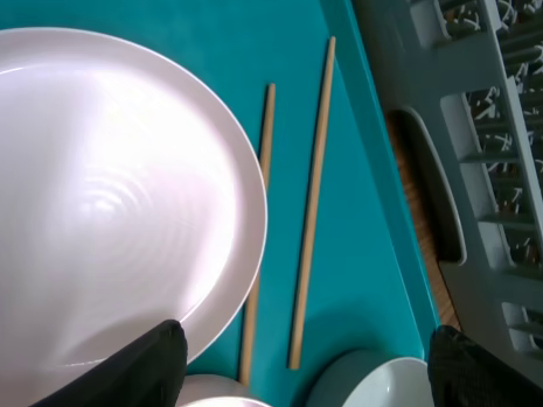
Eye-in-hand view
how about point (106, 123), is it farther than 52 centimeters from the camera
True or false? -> False.
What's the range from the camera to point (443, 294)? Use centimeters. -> 35.5 centimeters from the camera.
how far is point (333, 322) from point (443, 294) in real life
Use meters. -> Around 0.134 meters, point to point.
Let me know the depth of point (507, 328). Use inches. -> 12.6 inches or so.
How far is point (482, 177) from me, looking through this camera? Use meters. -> Looks like 0.267 meters.
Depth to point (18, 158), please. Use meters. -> I'd say 0.195 meters.
